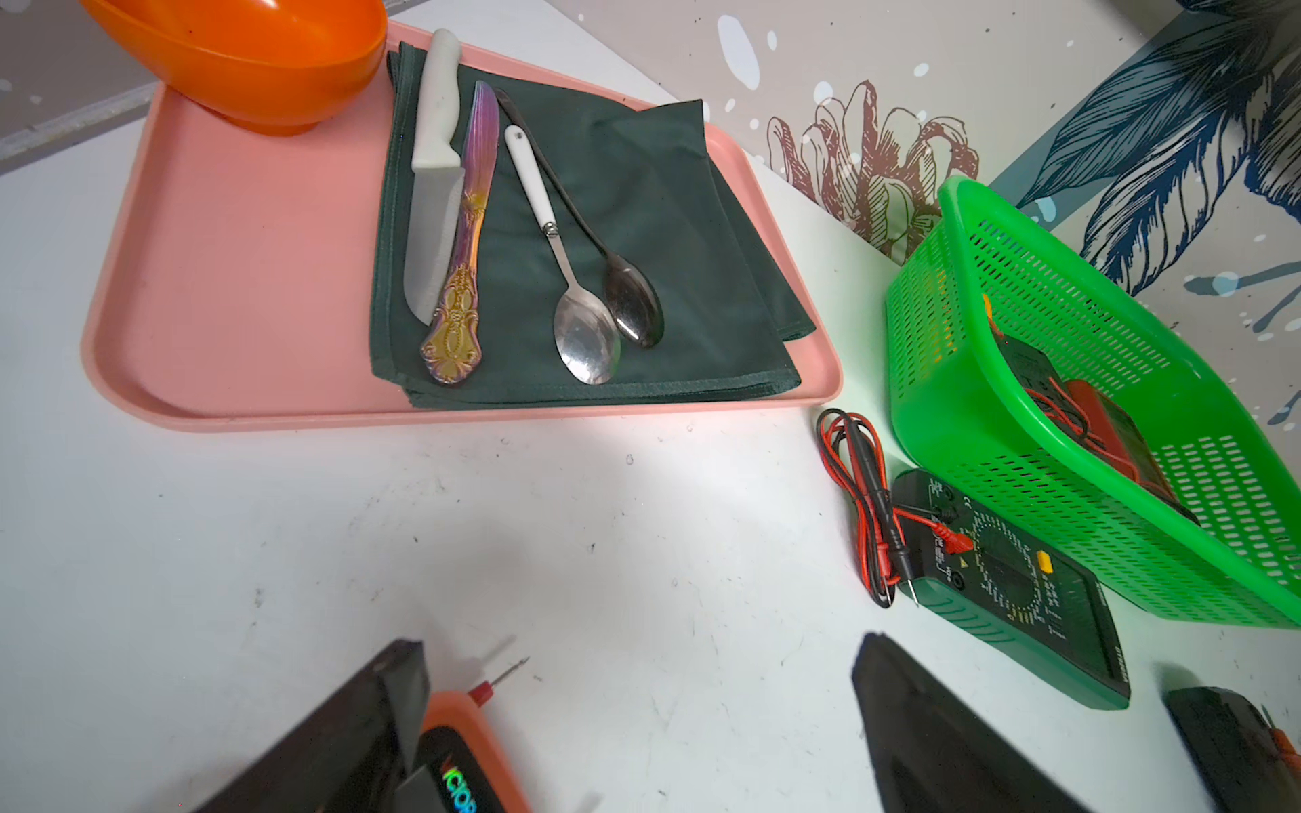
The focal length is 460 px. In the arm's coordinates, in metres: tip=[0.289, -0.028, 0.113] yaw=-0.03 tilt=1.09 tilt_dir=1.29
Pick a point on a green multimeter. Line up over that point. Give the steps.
Green multimeter: pixel (1014, 591)
Going straight down, the gripper lands at: (527, 678)
Offset right in the picture ≈ 0.283 m
Offset up in the picture ≈ 0.047 m
Picture right, in the arm's axes = (cos(yaw), sin(yaw)) = (cos(-0.03), sin(-0.03)) = (1.000, -0.030)
Picture up, in the arm's axes = (-sin(yaw), cos(yaw)) = (0.030, 1.000)
Move = offset right · picture right + offset up · picture up = 0.283 · (1.000, -0.030) + 0.047 · (0.030, 1.000) = (0.284, 0.039) m
Target = tip + move = (0.289, -0.028) + (0.284, 0.039) = (0.573, 0.011) m
Distance to move = √(0.284² + 0.039²) = 0.287 m
Lined up to begin with (within 0.02 m)? 0.287 ≥ 0.02, so no
